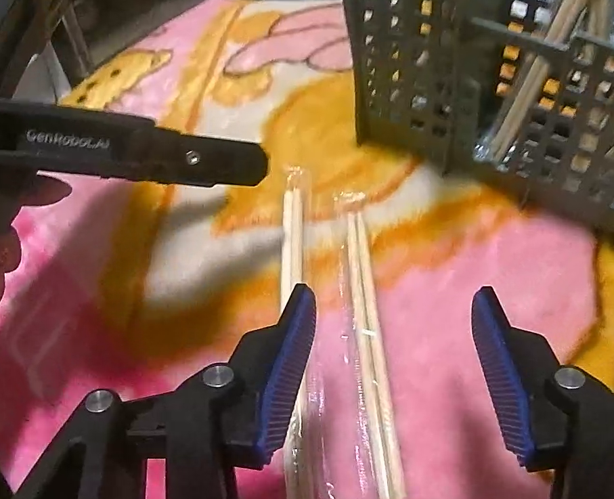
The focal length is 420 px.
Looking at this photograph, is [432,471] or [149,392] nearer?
[432,471]

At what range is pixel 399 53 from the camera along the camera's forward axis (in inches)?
7.51

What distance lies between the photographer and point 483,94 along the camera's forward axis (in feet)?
0.600

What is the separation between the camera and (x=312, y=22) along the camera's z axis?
373mm

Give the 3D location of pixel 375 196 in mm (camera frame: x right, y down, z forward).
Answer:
(38, -29, 227)

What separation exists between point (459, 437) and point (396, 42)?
0.607 feet

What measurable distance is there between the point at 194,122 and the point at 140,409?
0.841ft

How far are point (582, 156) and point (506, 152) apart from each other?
1.84 inches

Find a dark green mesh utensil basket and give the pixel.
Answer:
[525, 102]

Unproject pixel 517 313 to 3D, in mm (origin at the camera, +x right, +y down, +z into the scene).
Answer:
(95, 32, 173)

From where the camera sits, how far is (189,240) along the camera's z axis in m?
0.233

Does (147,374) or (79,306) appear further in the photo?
(79,306)

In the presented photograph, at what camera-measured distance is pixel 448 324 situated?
17.8 cm

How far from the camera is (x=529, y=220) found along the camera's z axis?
0.199 meters

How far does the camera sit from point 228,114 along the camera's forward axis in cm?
29.8

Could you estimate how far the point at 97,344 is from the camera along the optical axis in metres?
0.203

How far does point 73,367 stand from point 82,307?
0.037 meters

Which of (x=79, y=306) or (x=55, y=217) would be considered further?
(x=55, y=217)
